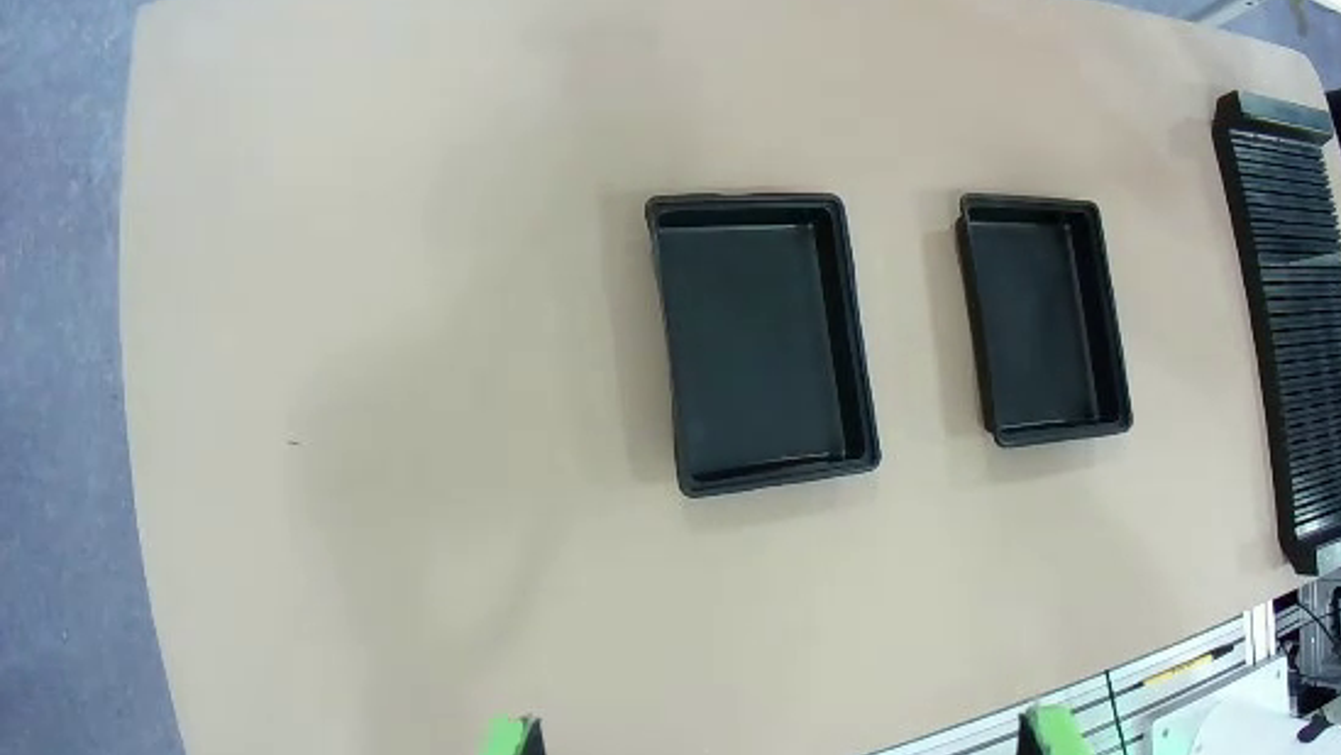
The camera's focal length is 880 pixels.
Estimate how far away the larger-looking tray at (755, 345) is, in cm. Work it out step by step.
Actual size ≈ 19.1 cm
Opposite edges: (740, 195), (781, 485)
Apparent size = √((781 - 740)² + (485 - 195)²) = 293 px
Depth = focal length · actual size / apparent size = 880 · 19.1 / 293 = 57.4 cm
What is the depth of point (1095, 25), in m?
0.718
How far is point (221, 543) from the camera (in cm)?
45.6
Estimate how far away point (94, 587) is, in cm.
109.4
